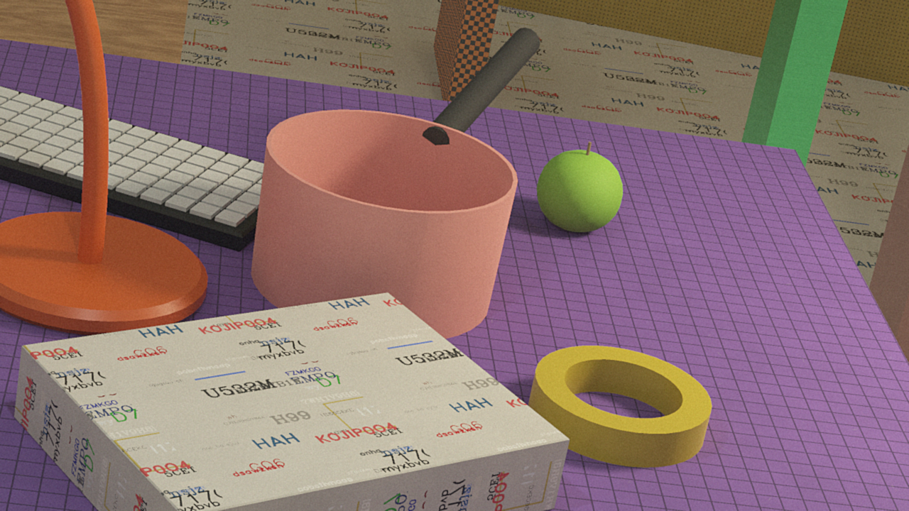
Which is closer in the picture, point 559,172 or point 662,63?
point 559,172

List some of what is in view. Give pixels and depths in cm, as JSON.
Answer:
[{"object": "pot", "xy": [397, 172], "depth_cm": 160.8}]

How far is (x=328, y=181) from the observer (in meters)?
1.600

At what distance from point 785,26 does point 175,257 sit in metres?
1.381

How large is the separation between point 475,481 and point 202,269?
1.005 ft

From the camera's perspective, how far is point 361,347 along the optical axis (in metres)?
1.364

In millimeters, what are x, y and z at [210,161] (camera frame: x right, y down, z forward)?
(-178, -69, 1661)

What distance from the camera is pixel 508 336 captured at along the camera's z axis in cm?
152.3

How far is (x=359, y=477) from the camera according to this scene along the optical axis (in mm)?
1224

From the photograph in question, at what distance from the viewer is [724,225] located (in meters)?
1.767

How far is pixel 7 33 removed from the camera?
3165 mm

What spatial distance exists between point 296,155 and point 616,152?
1.268 ft

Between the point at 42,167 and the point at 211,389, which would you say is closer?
the point at 211,389

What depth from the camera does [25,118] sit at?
167.3 cm

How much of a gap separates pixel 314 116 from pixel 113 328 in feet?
0.779

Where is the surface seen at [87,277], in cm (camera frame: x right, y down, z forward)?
(-23.5, 1.4, 145.3)

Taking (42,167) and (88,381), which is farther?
(42,167)

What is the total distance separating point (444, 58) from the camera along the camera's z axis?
13.509 ft
